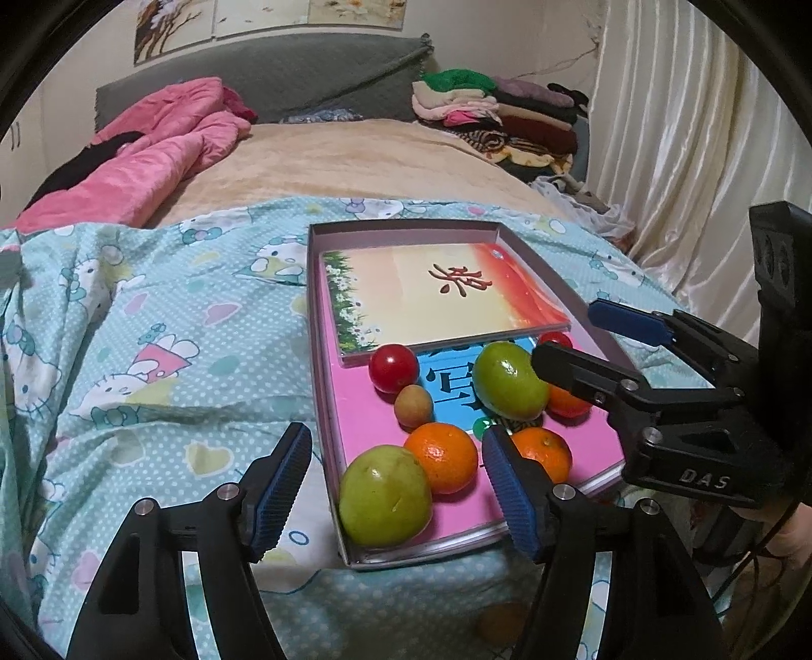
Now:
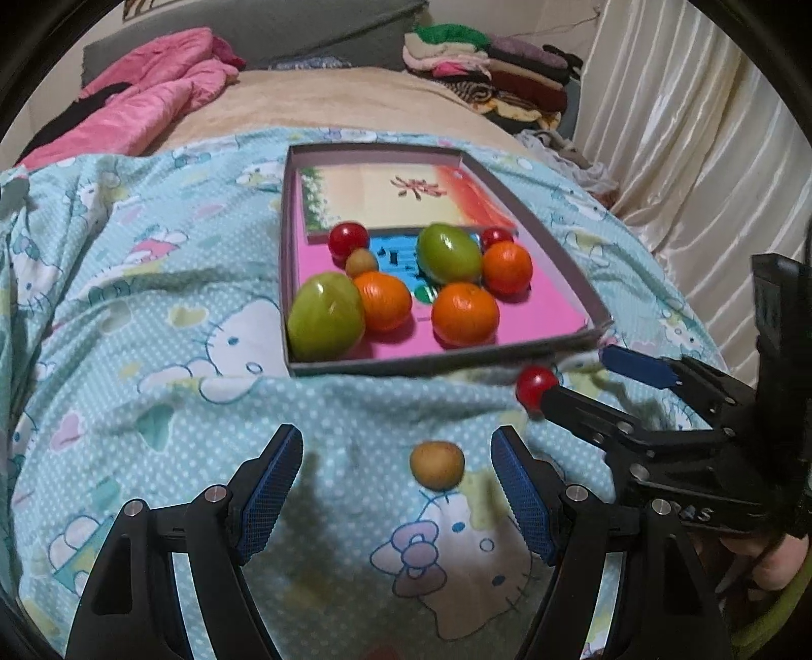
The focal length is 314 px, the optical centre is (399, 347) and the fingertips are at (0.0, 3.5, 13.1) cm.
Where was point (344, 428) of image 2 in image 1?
[414, 616]
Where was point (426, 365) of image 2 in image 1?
[499, 542]
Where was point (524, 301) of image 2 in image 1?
[585, 420]
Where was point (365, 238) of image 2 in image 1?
[414, 367]
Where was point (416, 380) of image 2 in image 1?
[487, 555]
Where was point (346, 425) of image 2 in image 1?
[415, 612]
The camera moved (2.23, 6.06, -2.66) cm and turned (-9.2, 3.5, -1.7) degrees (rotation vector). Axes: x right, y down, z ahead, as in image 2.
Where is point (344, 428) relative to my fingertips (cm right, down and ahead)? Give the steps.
Match in image 1: (414, 616)
Lens distortion: too large to triangulate
Estimated depth ≈ 14.3 cm
Right of the camera = (x − centre x) × depth / focal length = (344 − 399) × 14.3 / 314 = -2.5 cm
Down from the camera = (y − centre y) × depth / focal length = (428 − 347) × 14.3 / 314 = 3.7 cm
Offset = (right, down, depth) − fingertips = (-2.5, 3.7, 14.3) − (0.0, 3.5, 13.1) = (-2.5, 0.2, 1.2) cm
Between the fingers? maybe
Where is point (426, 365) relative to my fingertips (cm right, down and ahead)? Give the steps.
Match in image 1: (499, 542)
Lens distortion: too large to triangulate
Estimated depth ≈ 15.9 cm
Right of the camera = (x − centre x) × depth / focal length = (426 − 399) × 15.9 / 314 = 1.4 cm
Down from the camera = (y − centre y) × depth / focal length = (365 − 347) × 15.9 / 314 = 0.9 cm
Offset = (right, down, depth) − fingertips = (1.4, 0.9, 15.9) − (0.0, 3.5, 13.1) = (1.4, -2.6, 2.8) cm
Between the fingers? no
